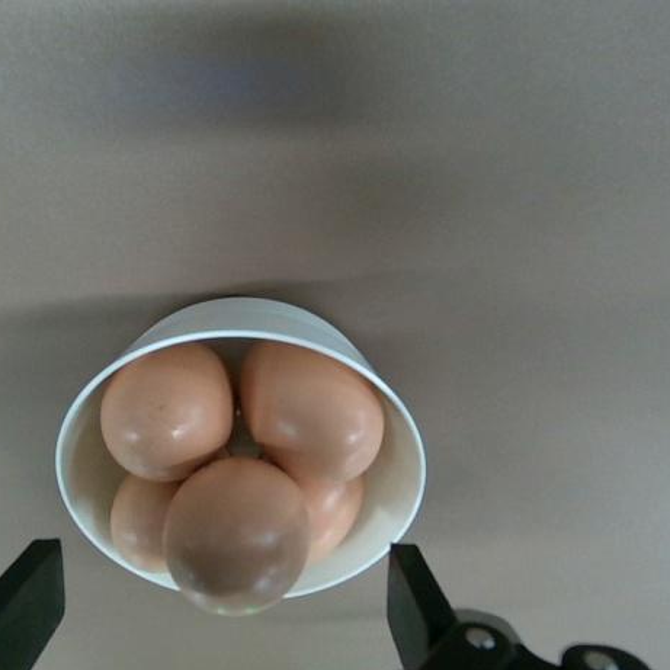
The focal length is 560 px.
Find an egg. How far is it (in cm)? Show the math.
Pixel: (166, 407)
Edges: (106, 445), (230, 383)
Span in the image = √((230 − 106)² + (445 − 383)²) = 139 px
True span ≈ 4.2 cm
Depth = focal length × true span / span in the image = 560 × 4.2 / 139 = 16.9 cm
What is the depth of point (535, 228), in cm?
19.1
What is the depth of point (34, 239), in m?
0.191
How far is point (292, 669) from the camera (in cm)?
33.6
